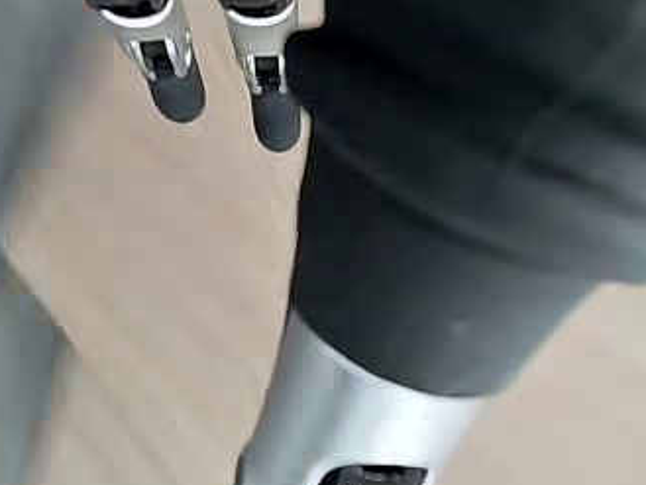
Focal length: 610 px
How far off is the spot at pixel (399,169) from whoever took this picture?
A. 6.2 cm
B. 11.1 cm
A. 6.2 cm
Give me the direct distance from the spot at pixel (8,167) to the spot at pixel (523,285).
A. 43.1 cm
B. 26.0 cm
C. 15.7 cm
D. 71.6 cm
D. 71.6 cm
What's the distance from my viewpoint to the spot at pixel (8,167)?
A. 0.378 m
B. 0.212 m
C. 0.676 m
C. 0.676 m
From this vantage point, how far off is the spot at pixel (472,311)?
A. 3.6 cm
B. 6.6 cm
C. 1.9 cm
B. 6.6 cm
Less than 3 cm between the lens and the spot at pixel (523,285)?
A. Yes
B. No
B. No
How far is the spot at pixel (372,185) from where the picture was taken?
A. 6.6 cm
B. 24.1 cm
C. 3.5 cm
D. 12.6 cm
A. 6.6 cm
